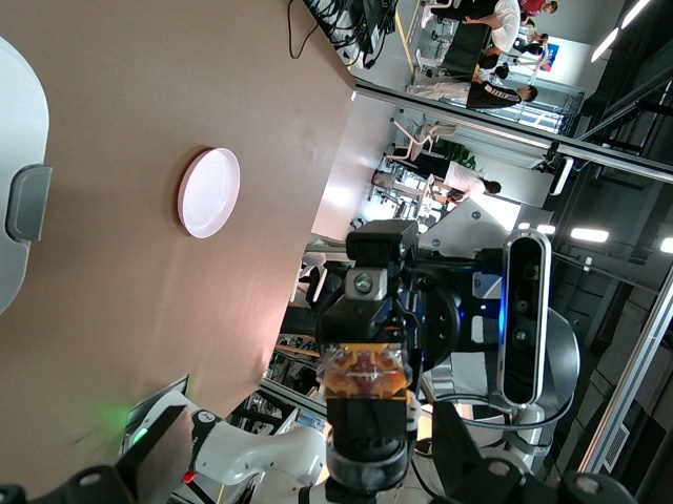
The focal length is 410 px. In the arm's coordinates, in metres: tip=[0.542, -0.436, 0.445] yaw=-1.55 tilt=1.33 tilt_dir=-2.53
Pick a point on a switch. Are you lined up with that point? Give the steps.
Switch: pixel (363, 394)
Where the gripper would land if lowered vertically: (314, 410)
Error right in the picture ≈ 0.012 m
Error up in the picture ≈ 0.008 m
Picture right, in the arm's axes = (cos(yaw), sin(yaw)) = (cos(-1.55), sin(-1.55)) = (0.021, -1.000)
Picture up, in the arm's axes = (-sin(yaw), cos(yaw)) = (1.000, 0.021)
Move = error right * picture right + error up * picture up = 0.012 * (0.021, -1.000) + 0.008 * (1.000, 0.021) = (0.008, -0.012) m
Goal = tip + move = (0.542, -0.436) + (0.008, -0.012) = (0.550, -0.448) m
Length of the move = sqrt(0.008^2 + (-0.012)^2) = 0.014 m
Lined up (within 0.02 m)? 0.014 < 0.02, so yes
